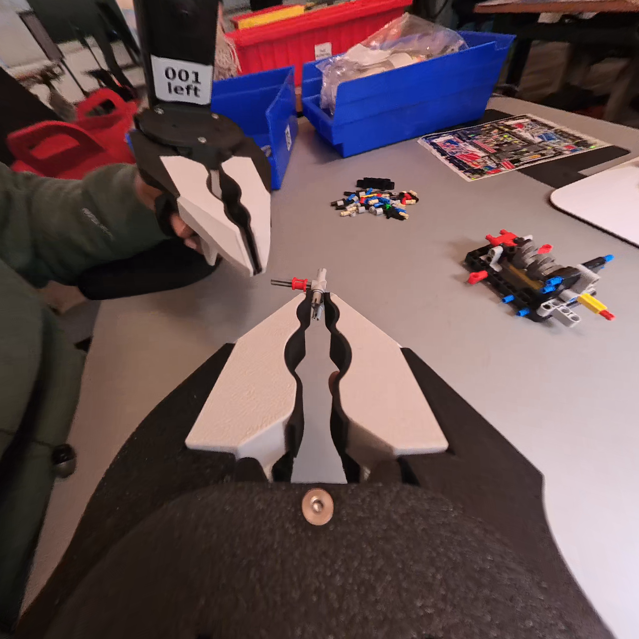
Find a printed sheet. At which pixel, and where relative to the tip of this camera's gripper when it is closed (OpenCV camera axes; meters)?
(512, 145), offset (0.291, -0.249, 0.253)

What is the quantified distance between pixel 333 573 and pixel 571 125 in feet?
2.09

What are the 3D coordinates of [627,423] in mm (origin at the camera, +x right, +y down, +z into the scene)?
(191, 64, 166)

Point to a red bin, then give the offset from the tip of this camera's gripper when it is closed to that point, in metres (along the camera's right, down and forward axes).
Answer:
(287, 41), offset (-0.072, -0.598, 0.439)

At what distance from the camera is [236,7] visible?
3.84 meters

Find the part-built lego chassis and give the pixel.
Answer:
(539,280)

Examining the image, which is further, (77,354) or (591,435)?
(77,354)

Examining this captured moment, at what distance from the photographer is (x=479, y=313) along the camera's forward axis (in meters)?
0.23

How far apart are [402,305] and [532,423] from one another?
12.6cm

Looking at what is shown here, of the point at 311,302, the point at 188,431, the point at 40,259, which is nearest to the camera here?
the point at 188,431

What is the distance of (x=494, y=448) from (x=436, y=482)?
0.02m

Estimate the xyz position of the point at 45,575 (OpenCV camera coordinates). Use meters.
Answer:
(-0.166, 0.156, 0.163)

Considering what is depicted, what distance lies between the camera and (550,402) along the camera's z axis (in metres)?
0.18

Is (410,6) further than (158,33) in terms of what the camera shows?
Yes

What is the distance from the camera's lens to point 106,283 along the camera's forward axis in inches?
12.39

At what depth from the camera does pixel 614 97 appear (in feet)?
4.50

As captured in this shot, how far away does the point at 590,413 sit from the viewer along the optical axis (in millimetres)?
172

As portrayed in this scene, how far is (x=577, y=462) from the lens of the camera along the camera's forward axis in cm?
15.8

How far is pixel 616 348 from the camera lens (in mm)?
195

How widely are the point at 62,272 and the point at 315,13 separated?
3.057ft
